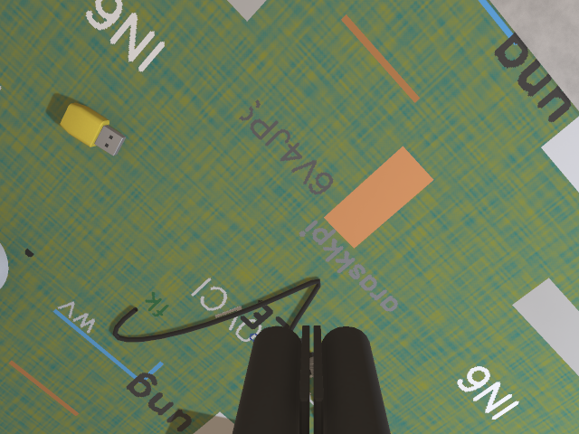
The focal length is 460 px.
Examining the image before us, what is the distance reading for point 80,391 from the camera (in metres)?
0.318

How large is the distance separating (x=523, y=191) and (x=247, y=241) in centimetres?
15.8

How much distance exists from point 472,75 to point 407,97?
0.034 m

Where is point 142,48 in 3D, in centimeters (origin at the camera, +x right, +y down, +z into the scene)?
(-7.7, -8.9, 24.7)

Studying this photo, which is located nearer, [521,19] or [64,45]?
[64,45]

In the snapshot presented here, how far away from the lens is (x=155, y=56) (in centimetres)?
24.8

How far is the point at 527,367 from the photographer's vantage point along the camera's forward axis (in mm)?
283

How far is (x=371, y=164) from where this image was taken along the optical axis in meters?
0.254

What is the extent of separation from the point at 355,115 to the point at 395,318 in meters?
0.125

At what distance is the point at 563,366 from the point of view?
281mm

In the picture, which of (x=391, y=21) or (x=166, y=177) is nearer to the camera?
(x=391, y=21)

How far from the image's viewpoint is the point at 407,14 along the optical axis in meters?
0.230

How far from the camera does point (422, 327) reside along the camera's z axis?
281mm

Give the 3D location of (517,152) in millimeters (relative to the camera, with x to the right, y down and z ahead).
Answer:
(123, -35, 245)

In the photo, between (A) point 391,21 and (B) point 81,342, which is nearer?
(A) point 391,21

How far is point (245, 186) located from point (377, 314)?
0.364ft

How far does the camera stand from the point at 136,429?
323 millimetres
